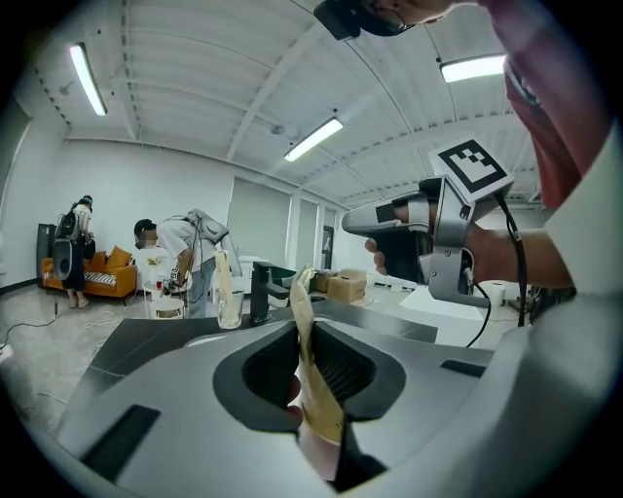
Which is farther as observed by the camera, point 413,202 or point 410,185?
point 410,185

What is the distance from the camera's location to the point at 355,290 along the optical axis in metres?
3.06

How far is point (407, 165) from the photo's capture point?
2.37 m

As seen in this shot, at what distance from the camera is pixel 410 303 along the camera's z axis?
124.1cm

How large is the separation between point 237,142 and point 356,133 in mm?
1907

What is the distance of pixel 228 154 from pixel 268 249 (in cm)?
219.7

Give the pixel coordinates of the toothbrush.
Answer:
[316,395]

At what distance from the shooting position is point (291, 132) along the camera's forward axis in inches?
65.10

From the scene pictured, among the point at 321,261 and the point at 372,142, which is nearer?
the point at 372,142

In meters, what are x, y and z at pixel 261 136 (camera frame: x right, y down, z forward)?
(-0.785, -1.920, 2.047)

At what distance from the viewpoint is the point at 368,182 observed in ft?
11.01

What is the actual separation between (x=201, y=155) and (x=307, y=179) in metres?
2.41

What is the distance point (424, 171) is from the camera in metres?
2.38

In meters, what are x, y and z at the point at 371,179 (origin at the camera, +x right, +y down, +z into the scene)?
(1.543, -1.728, 3.205)

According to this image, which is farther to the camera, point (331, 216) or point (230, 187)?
point (331, 216)

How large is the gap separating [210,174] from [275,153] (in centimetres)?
135.6

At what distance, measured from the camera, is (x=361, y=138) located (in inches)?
76.17

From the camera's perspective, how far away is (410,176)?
2.71 m
